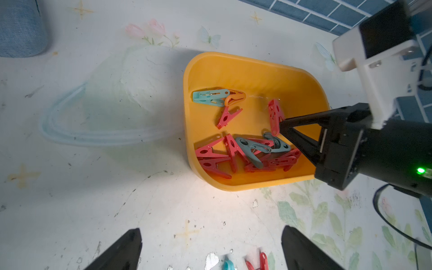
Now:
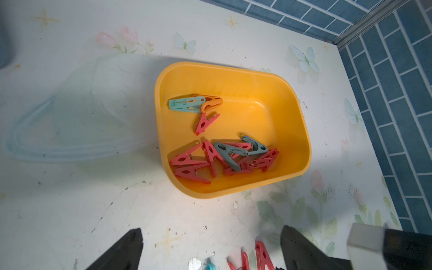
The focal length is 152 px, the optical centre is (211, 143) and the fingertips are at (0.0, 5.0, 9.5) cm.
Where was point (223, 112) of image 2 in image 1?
[246, 107]
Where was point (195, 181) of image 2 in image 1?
[216, 174]
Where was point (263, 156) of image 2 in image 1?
[286, 155]
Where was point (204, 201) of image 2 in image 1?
[224, 195]
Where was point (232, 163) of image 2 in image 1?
[254, 159]
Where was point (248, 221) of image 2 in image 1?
[268, 222]
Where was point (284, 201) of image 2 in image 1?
[306, 204]
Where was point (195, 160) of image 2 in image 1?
[216, 154]
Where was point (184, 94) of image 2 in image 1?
[207, 87]
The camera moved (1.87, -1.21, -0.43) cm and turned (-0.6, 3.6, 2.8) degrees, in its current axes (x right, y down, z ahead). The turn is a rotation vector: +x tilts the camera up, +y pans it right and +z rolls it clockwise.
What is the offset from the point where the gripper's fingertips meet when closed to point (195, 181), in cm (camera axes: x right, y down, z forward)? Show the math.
In image 1: (216, 174)
Lens distortion: small
Without the rotation = (216, 174) rotated by (0.6, -3.6, -2.8) degrees = (208, 172)
Disparity in x = 208 - 195 = 13 px
Pixels from centre = 208 - 211 = -3 px
Depth = (focal length · move right - pixels from centre · move ahead) / disparity = (152 · 1.87 - (-3) · (-0.43)) / 13 = (284.24 - 1.29) / 13 = 282.95 / 13 = 21.8 cm
Right of the camera ≈ -2.3 cm
Down from the camera ≈ 5.0 cm
Offset = (right, down, depth) - fingertips = (-2.3, 5.0, 21.8) - (0.0, 5.0, 9.5) = (-2.3, 0.0, 12.3) cm
Is that point where the fingertips would close? no
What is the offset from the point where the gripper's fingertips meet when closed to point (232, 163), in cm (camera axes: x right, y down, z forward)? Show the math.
In image 1: (254, 159)
Lens distortion: small
Without the rotation = (254, 159) rotated by (0.6, -3.6, -2.8) degrees = (244, 155)
Disparity in x = 244 - 232 = 12 px
Pixels from centre = 244 - 211 = 33 px
Depth = (focal length · move right - pixels from centre · move ahead) / disparity = (152 · 1.87 - 33 · (-0.43)) / 12 = (284.24 - (-14.19)) / 12 = 298.43 / 12 = 24.9 cm
Right of the camera ≈ 3.4 cm
Down from the camera ≈ 3.0 cm
Offset = (right, down, depth) - fingertips = (3.4, 3.0, 24.9) - (0.0, 5.0, 9.5) = (3.4, -2.0, 15.4) cm
Is that point where the fingertips would close? no
